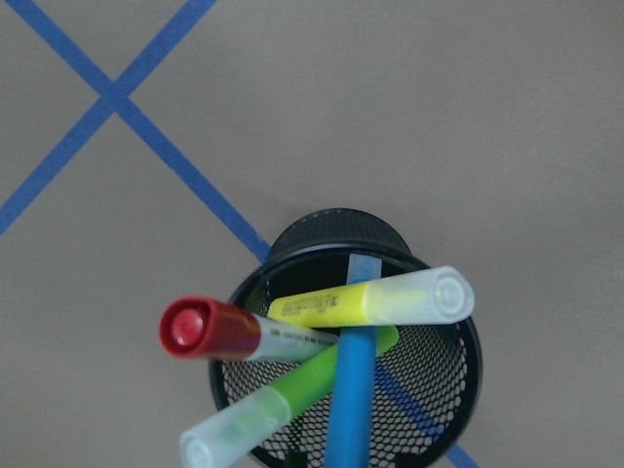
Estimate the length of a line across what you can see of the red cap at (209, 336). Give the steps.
Real span ≈ 1.6 cm
Opposite edges: (208, 358), (212, 298)
Apparent span = √((212 − 208)² + (358 − 298)²) = 60 px
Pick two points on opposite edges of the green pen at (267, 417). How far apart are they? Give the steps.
Real span ≈ 1.4 cm
Opposite edges: (253, 393), (275, 431)
Apparent span = √((275 − 253)² + (431 − 393)²) = 44 px
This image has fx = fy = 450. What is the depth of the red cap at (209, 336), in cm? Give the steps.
Distance = focal length × real span / apparent span = 450 × 1.6 / 60 = 12.0 cm
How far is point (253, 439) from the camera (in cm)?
14.0
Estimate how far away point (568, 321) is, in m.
0.24
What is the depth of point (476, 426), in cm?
25.4
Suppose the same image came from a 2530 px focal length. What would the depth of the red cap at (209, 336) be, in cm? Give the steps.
Distance = focal length × real span / apparent span = 2530 × 1.6 / 60 = 67.5 cm
